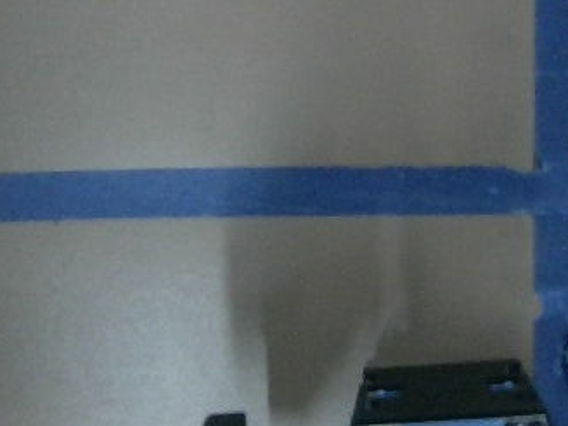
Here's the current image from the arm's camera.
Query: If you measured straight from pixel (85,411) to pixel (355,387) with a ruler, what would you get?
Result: 59 mm
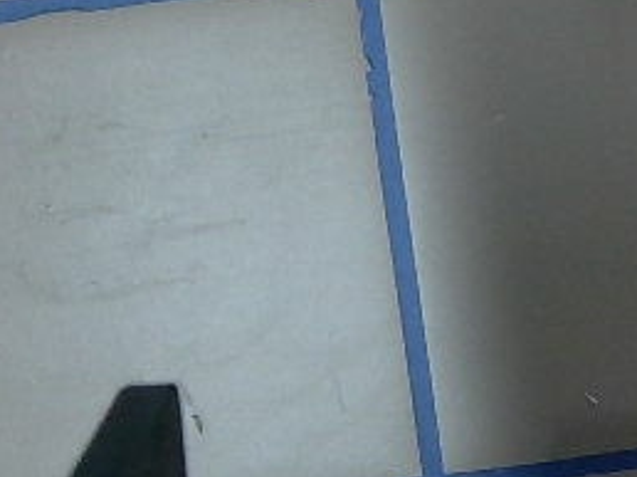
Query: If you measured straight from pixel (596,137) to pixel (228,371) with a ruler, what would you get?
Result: 194 mm
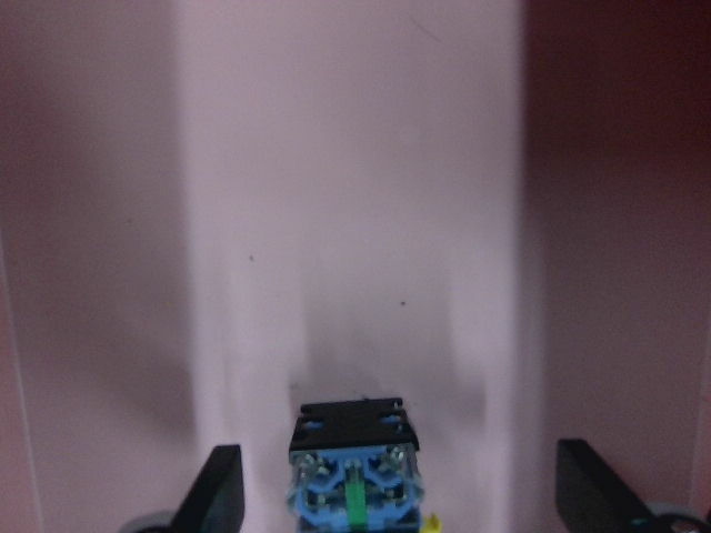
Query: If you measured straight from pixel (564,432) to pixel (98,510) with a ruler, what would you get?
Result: 155 mm
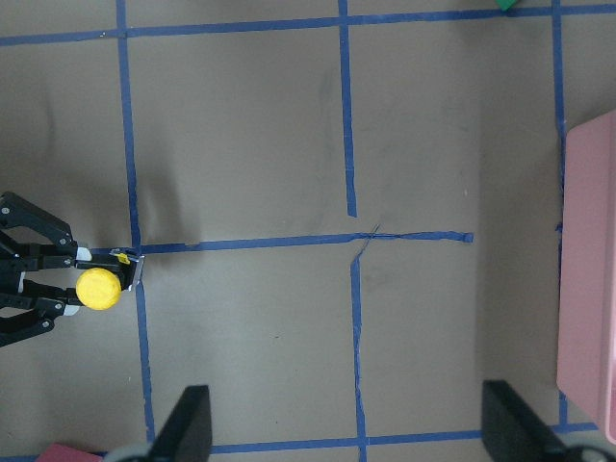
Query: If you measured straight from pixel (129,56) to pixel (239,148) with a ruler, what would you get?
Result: 156 mm
